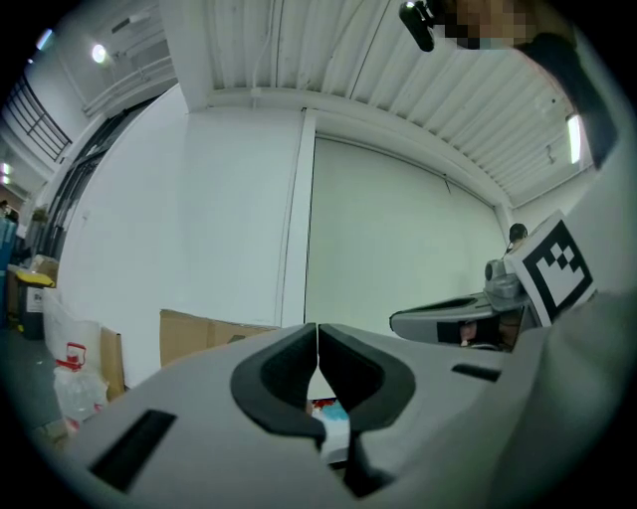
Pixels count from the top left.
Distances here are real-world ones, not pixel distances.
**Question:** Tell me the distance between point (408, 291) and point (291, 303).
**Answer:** Around 35.0 in

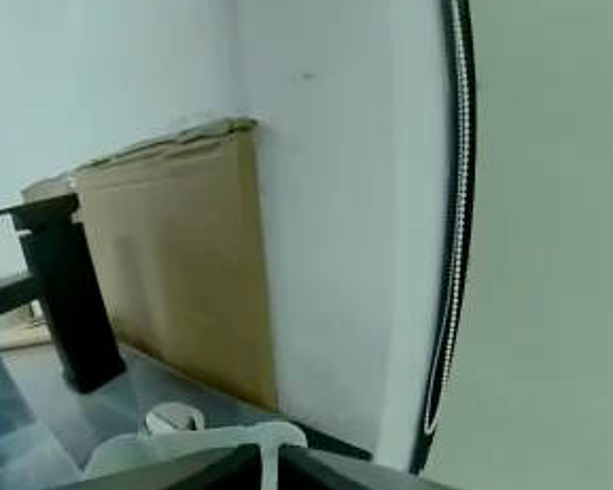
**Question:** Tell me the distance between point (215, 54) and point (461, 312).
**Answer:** Around 13.8 in

